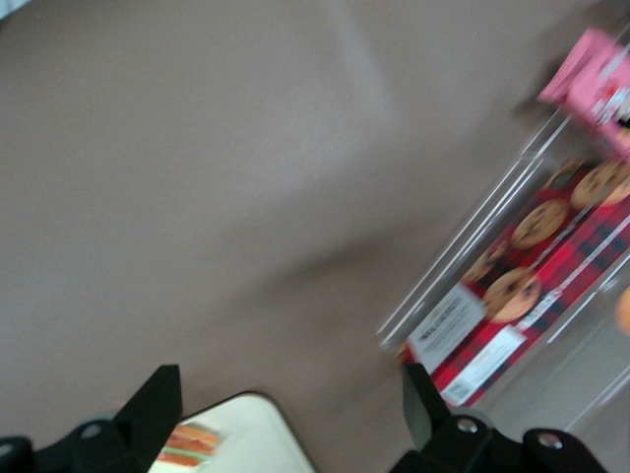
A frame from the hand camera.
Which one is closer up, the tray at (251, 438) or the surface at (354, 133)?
the surface at (354, 133)
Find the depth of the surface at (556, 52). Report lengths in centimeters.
approx. 35.2 centimeters
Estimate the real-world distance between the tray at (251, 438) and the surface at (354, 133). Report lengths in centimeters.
approx. 35.8 centimeters
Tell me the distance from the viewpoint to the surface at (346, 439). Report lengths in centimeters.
approx. 43.4 centimeters
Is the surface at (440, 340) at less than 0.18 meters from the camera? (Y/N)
N
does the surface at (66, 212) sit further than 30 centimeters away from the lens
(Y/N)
Y
